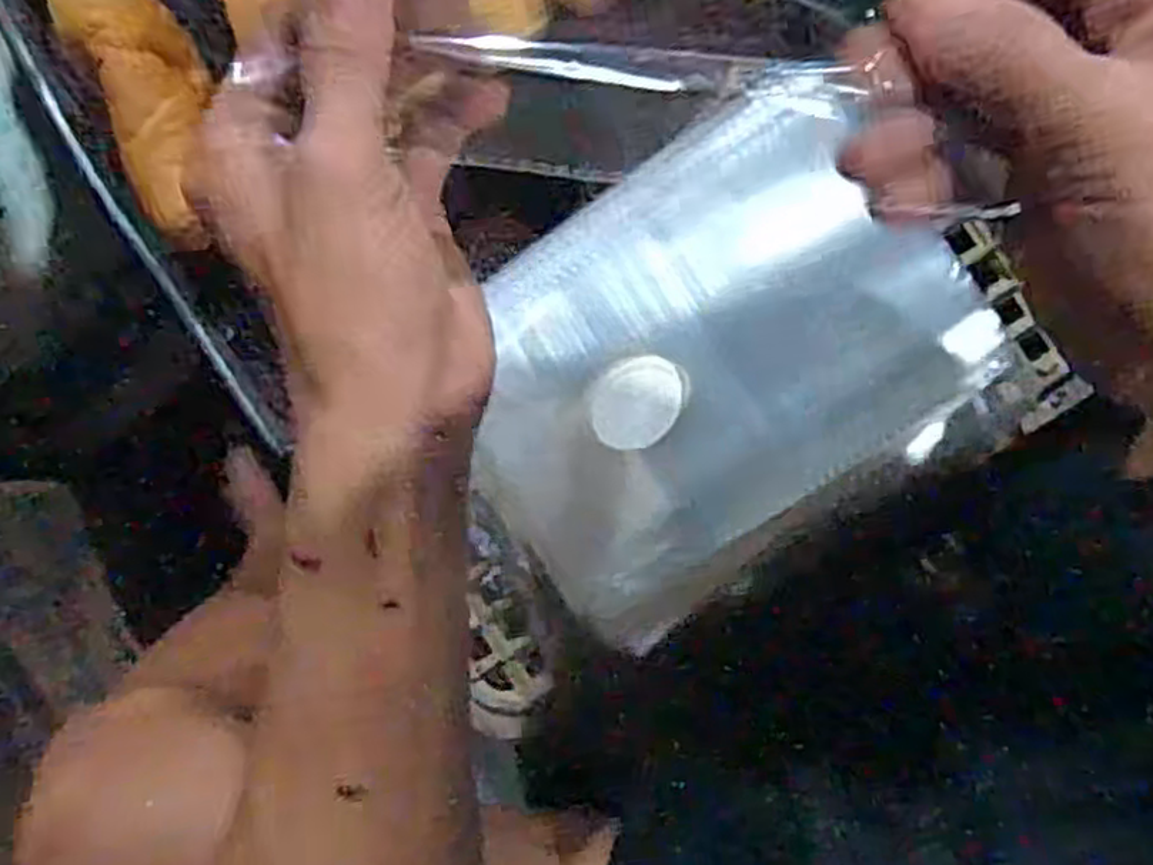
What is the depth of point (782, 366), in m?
0.398
